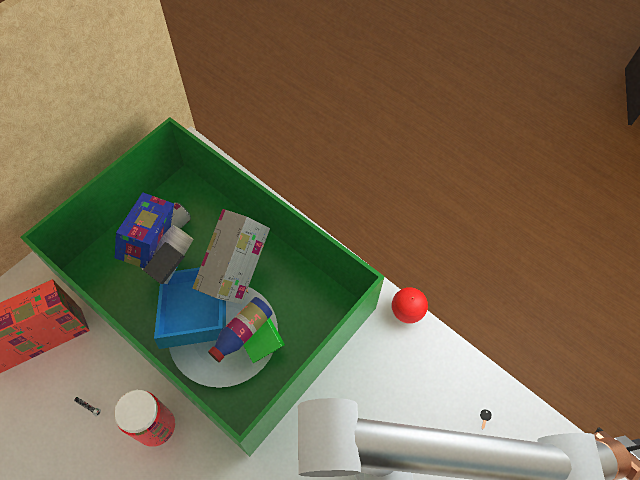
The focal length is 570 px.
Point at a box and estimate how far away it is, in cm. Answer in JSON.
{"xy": [143, 230], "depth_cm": 111.9}
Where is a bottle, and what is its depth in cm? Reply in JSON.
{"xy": [241, 328], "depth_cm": 108.5}
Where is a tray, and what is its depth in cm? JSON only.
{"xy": [187, 312], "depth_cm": 119.1}
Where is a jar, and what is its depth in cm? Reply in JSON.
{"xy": [144, 418], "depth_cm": 99.1}
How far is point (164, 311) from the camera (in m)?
1.189
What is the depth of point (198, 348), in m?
1.200
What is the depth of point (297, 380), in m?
1.029
